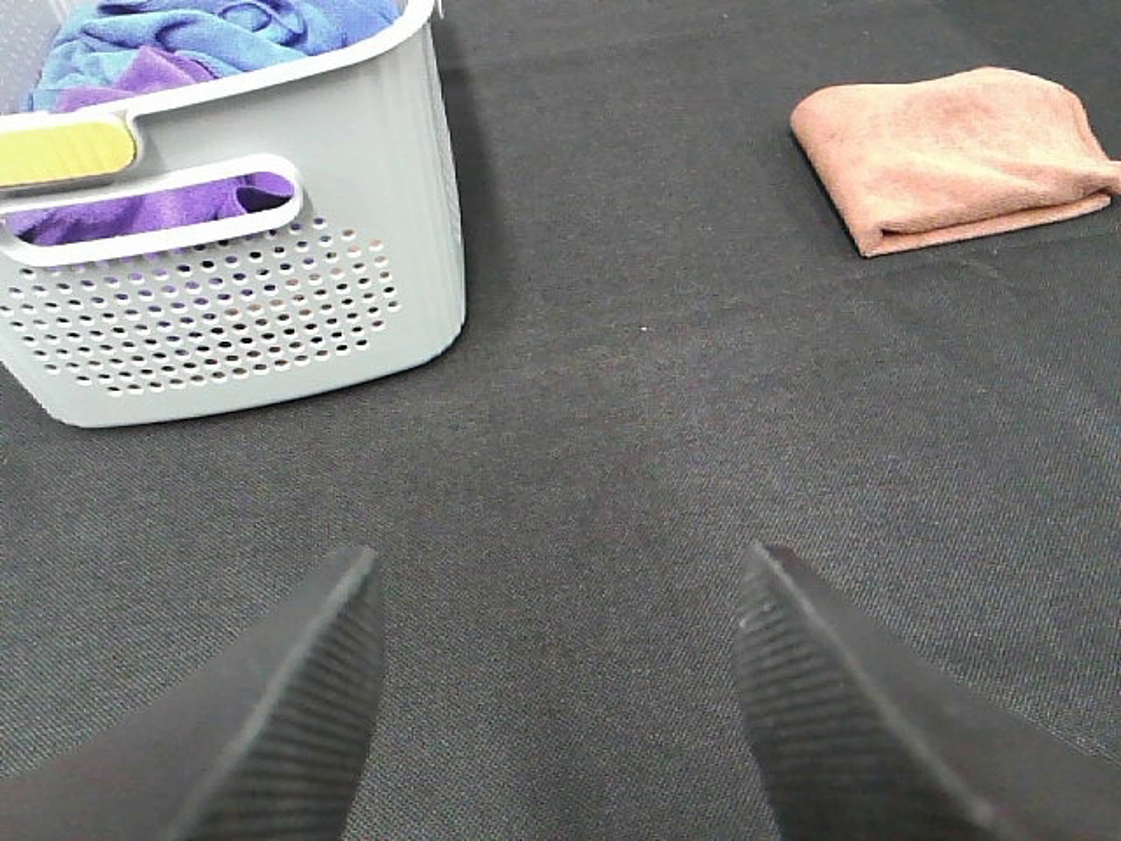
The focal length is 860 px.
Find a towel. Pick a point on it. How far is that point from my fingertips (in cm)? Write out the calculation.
Where the fingertips would meet: at (556, 609), depth ≈ 12.1 cm
Towel: at (978, 153), depth ≈ 52.8 cm
Forward = object depth - fingertip depth = 52.8 - 12.1 = 40.7 cm
Right of the fingertips ≈ 25.5 cm
Down from the fingertips ≈ -17.0 cm
Distance = √(forward² + right² + down²) = √(40.7² + 25.5² + (-17.0)²) = 50.9 cm
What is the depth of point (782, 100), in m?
0.618
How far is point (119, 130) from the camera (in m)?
0.317
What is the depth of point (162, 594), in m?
0.392
